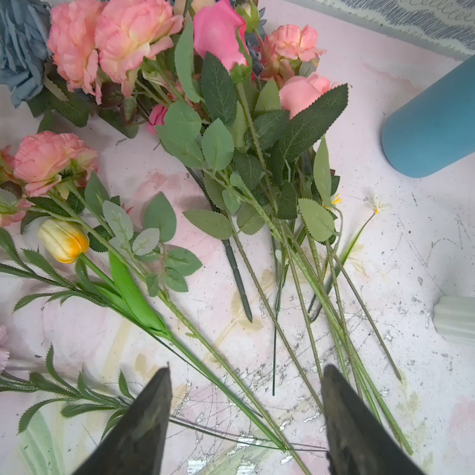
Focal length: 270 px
Depth to the yellow bud at 63,238, please.
A. 12.5 cm
B. 24.7 cm

B. 24.7 cm

how wide would u say the yellow bud at 63,238 is
A. 3.0 cm
B. 4.3 cm

B. 4.3 cm

